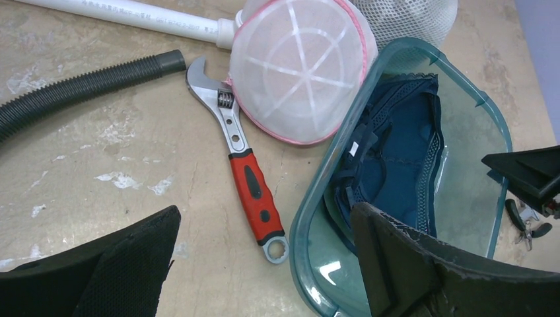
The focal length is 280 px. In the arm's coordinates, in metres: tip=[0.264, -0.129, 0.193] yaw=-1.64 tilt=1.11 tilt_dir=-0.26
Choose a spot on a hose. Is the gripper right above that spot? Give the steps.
Hose: at (47, 100)
Spot straight below the gripper: (216, 220)
Offset right in the picture ≈ -0.161 m
Offset up in the picture ≈ 0.102 m
Picture right, in the arm's axes = (cos(yaw), sin(yaw)) = (cos(-1.64), sin(-1.64)) = (-0.069, -0.998)
Picture up, in the arm's axes = (-sin(yaw), cos(yaw)) = (0.998, -0.069)
Move = offset right × picture right + offset up × picture up = -0.161 × (-0.069, -0.998) + 0.102 × (0.998, -0.069) = (0.113, 0.154) m
Goal = tip + move = (0.264, -0.129) + (0.113, 0.154) = (0.377, 0.025) m
Distance to move = √(0.113² + 0.154²) = 0.191 m
Lined up (within 0.02 m)? 0.191 ≥ 0.02, so no
